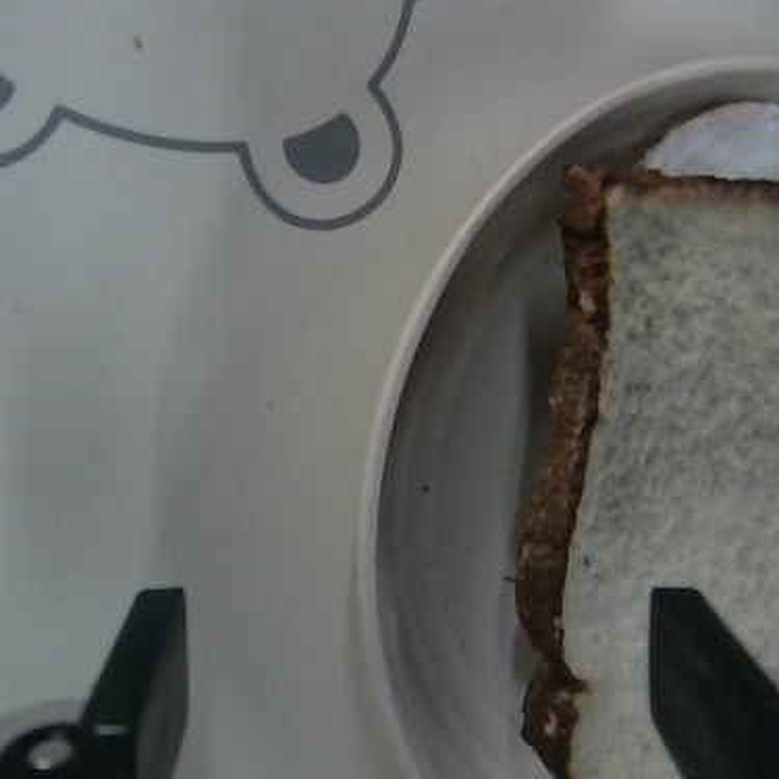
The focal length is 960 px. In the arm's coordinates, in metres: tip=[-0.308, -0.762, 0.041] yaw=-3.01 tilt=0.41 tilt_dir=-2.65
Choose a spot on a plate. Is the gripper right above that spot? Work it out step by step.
Plate: at (460, 441)
Where the gripper would land: (322, 568)
Error right in the picture ≈ 0.031 m
Error up in the picture ≈ 0.024 m
Picture right, in the arm's axes = (cos(yaw), sin(yaw)) = (cos(-3.01), sin(-3.01)) = (-0.991, -0.131)
Picture up, in the arm's axes = (-sin(yaw), cos(yaw)) = (0.131, -0.991)
Move = error right * picture right + error up * picture up = 0.031 * (-0.991, -0.131) + 0.024 * (0.131, -0.991) = (-0.028, -0.028) m
New position = tip + move = (-0.308, -0.762) + (-0.028, -0.028) = (-0.336, -0.790) m
Length of the move = sqrt((-0.028)^2 + (-0.028)^2) = 0.040 m
Lined up (within 0.02 m)? 0.040 >= 0.02, so no
